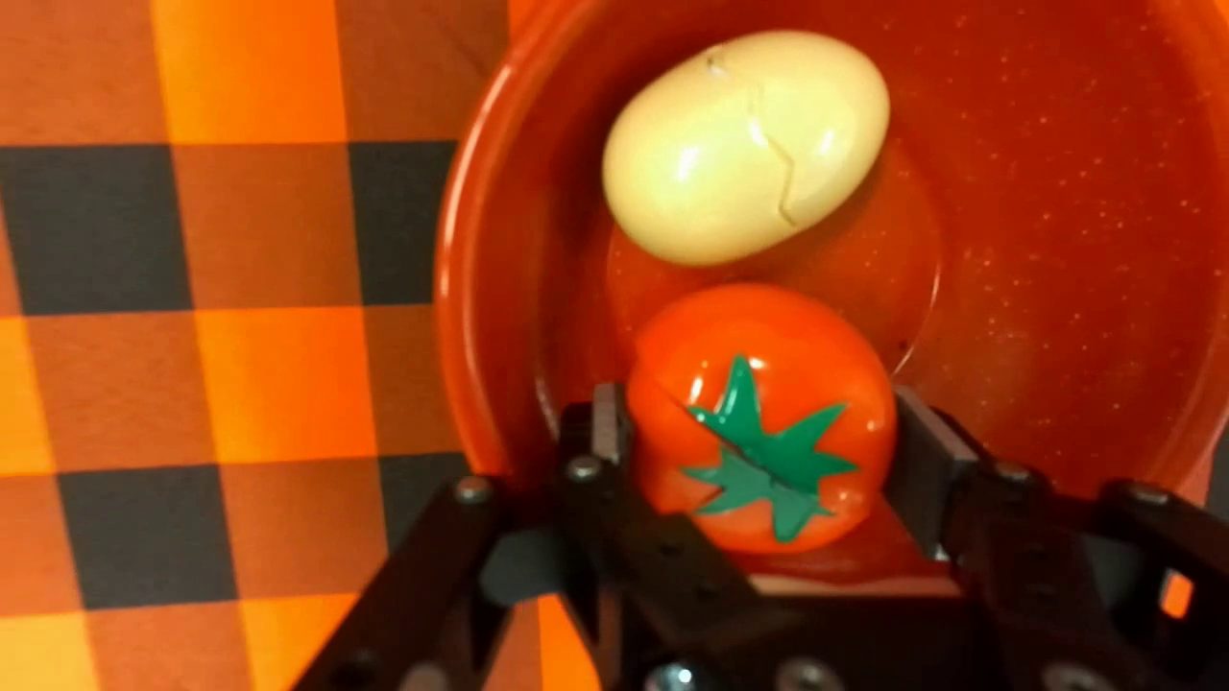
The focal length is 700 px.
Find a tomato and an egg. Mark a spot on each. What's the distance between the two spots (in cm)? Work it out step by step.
Tomato: pixel (768, 335), depth ≈ 14.3 cm
Egg: pixel (745, 148), depth ≈ 14.0 cm
Offset across the image ≈ 3.8 cm
Depth offset = 14.3 - 14.0 = 0.3 cm
Total distance = sqrt(offset across the image^2 + depth offset^2) = sqrt(3.8^2 + 0.3^2) = 3.8 cm
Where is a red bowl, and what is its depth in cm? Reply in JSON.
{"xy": [1067, 239], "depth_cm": 16.1}
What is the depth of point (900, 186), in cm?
18.0
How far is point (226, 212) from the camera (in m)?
0.18
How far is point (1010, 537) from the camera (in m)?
0.10
